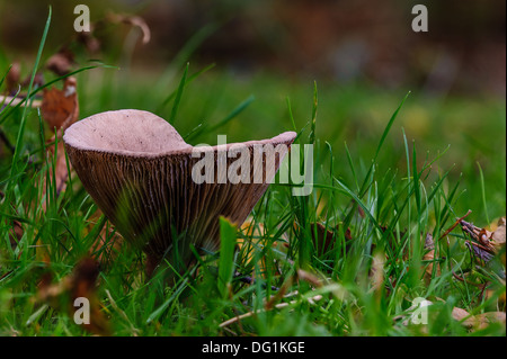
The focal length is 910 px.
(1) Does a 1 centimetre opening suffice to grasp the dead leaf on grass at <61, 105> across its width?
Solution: Nope
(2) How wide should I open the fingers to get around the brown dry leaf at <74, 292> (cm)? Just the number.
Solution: 2.2
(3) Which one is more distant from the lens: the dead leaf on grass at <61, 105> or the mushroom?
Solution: dead leaf on grass
